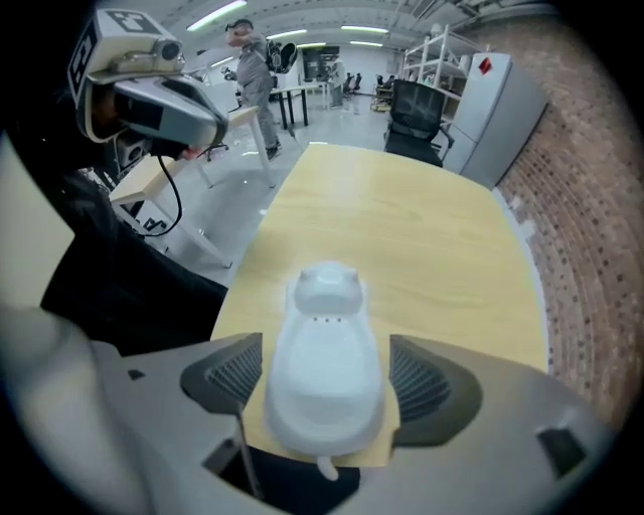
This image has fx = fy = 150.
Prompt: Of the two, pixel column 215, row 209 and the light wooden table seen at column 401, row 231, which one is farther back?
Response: pixel column 215, row 209

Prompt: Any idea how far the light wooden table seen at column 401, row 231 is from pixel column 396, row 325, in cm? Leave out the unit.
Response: 13.7

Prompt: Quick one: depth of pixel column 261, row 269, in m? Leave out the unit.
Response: 0.187

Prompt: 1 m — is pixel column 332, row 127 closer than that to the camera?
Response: Nope.

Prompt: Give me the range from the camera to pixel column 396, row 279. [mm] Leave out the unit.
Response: 181

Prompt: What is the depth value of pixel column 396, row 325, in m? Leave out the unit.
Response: 0.155

